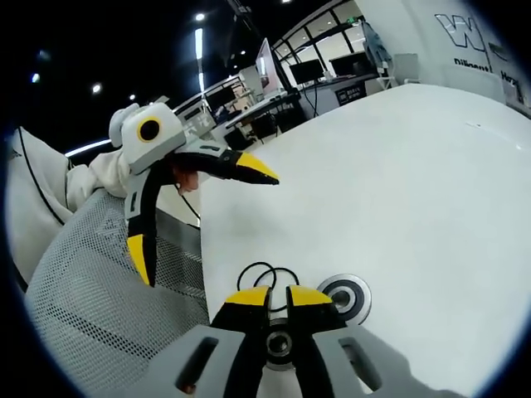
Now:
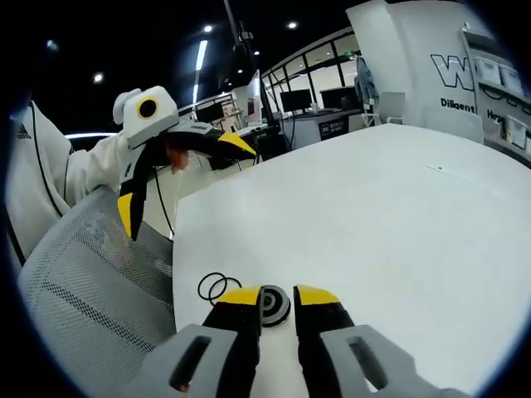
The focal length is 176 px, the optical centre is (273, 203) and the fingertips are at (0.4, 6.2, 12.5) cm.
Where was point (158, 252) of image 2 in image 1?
[182, 244]
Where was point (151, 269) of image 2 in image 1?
[175, 262]
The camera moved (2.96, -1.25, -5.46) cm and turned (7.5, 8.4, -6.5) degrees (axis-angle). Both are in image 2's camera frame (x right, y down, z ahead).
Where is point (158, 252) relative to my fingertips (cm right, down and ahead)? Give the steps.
In image 1: (182, 244)
Lens distortion: too large to triangulate
Depth by eye ≈ 27.1 cm
Right of the camera ≈ -21.7 cm
Down from the camera ≈ 9.1 cm
From the fingertips = (right, down, depth) - fingertips = (-21.7, 9.1, 27.1) - (0.4, 6.2, 12.5) = (-22.1, 2.9, 14.6) cm
If I closed now, would that point be between the fingertips? no
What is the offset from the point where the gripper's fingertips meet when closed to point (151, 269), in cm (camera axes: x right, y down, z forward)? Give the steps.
In image 1: (175, 262)
Lens distortion: too large to triangulate
Depth by eye ≈ 23.2 cm
Right of the camera ≈ -20.7 cm
Down from the camera ≈ 11.1 cm
From the fingertips = (right, down, depth) - fingertips = (-20.7, 11.1, 23.2) - (0.4, 6.2, 12.5) = (-21.1, 4.9, 10.7) cm
If I closed now, would that point be between the fingertips? no
